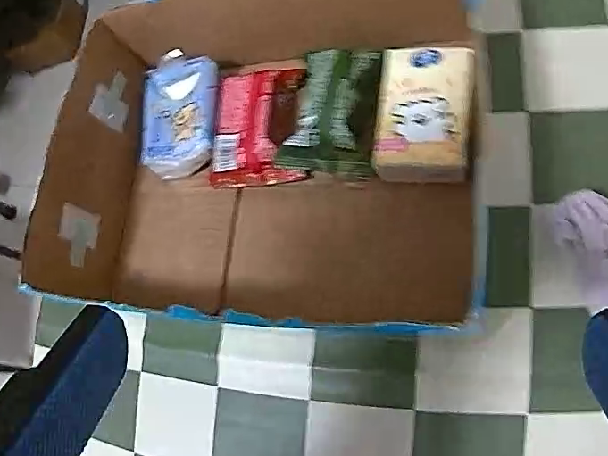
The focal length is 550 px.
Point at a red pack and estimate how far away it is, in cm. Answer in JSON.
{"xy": [251, 128], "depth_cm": 44.3}
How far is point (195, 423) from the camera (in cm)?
40.2
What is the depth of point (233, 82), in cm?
47.1
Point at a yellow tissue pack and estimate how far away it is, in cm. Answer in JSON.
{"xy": [425, 115], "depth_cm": 37.9}
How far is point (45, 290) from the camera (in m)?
0.387
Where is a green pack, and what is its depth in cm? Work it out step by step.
Position in the image: (331, 124)
Edge pixels: (324, 173), (333, 50)
Size in pixels = √((333 − 324)² + (173 − 50)²) = 123 px
Real size ≈ 9.7 cm
Distance = focal length × real size / size in pixels = 550 × 9.7 / 123 = 43.4 cm
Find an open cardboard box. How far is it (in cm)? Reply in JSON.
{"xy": [349, 262], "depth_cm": 40.7}
